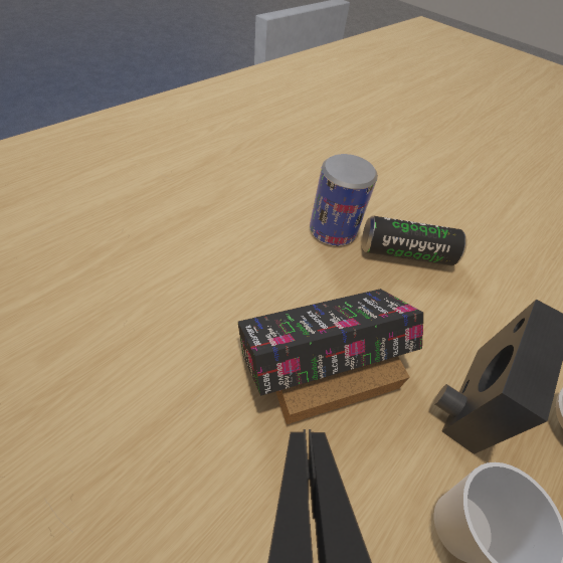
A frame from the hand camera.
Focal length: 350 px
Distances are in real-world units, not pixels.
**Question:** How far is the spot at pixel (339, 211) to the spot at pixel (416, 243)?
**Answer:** roughly 12 cm

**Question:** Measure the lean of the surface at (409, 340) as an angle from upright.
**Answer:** roughly 34°

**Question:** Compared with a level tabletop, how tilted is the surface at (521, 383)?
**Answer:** roughly 0°

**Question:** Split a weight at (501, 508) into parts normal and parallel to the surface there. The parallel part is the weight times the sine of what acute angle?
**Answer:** roughly 81°

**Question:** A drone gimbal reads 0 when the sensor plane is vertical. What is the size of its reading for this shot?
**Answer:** roughly 51°

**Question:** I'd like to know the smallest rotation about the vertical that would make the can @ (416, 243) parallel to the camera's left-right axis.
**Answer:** roughly 7°

